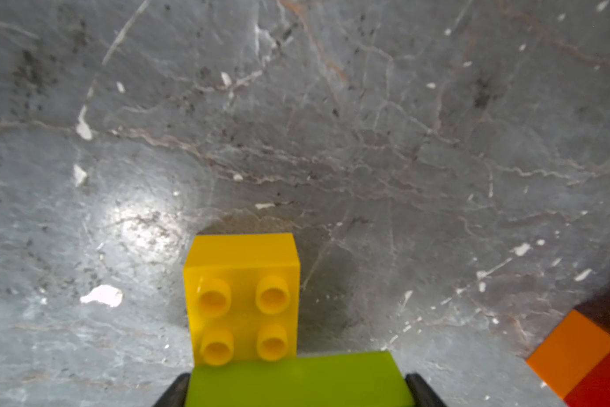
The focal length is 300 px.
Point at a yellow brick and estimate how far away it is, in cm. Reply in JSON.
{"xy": [243, 302], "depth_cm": 8.4}
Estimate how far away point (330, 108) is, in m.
0.08
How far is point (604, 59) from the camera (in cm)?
8.6
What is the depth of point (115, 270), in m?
0.09
